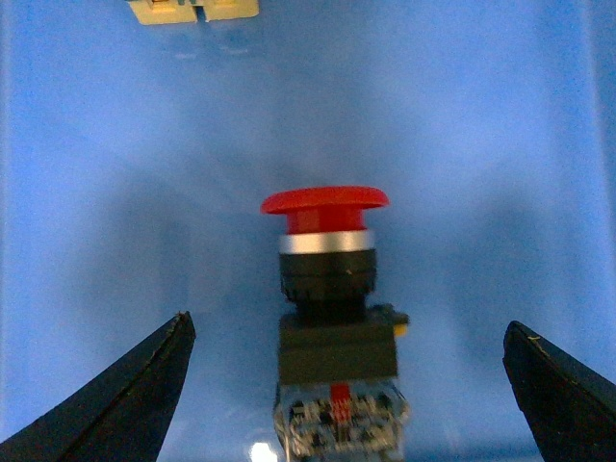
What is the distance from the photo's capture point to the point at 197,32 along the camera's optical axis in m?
0.15

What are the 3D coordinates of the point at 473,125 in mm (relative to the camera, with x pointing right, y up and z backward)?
(64, 43, -148)

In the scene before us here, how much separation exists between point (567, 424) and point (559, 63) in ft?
0.45

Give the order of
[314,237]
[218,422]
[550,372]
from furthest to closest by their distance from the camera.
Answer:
[218,422] > [314,237] > [550,372]

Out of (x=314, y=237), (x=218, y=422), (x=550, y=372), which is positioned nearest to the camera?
(x=550, y=372)

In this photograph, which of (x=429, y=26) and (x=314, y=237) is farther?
(x=429, y=26)

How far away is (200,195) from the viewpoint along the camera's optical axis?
14.2cm

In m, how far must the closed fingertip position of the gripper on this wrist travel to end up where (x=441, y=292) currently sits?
0.06

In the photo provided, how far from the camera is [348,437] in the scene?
0.10 meters

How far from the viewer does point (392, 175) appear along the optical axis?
0.14 m

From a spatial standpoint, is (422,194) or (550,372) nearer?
(550,372)

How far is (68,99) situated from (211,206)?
6.5 centimetres

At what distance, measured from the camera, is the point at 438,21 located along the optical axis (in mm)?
151

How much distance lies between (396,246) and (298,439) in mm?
73

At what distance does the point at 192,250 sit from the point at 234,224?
1.8cm

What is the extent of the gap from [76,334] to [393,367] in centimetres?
10.8

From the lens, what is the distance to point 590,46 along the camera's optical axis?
0.15m

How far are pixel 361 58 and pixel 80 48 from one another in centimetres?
10.5

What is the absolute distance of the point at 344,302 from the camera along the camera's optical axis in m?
0.11

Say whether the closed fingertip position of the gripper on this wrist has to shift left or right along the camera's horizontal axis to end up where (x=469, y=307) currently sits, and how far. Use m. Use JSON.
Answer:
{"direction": "right", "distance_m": 0.050}

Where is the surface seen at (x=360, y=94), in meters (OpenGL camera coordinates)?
(0.020, 0.055, -0.148)

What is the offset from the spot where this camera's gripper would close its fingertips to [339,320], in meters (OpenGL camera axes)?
(0.000, -0.001, -0.002)

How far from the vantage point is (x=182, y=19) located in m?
0.14

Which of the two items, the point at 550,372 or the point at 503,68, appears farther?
the point at 503,68

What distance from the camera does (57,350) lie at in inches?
5.20

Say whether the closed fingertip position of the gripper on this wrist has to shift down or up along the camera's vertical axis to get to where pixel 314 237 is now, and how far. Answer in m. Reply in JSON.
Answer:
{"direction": "up", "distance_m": 0.021}

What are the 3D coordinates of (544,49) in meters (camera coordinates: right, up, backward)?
(0.094, 0.074, -0.151)
